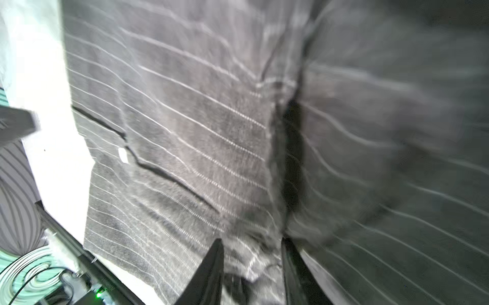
How far forward must the end effector still travel before its fingertips draw level with the fabric @ (168, 70)? Reply in plain English.
0.023 m more.

I'm trying to aim at the fabric @ (168, 70) — tell me the sideways and up/down shift. Reply in plain English.
That's 0.035 m to the left and 0.083 m up.

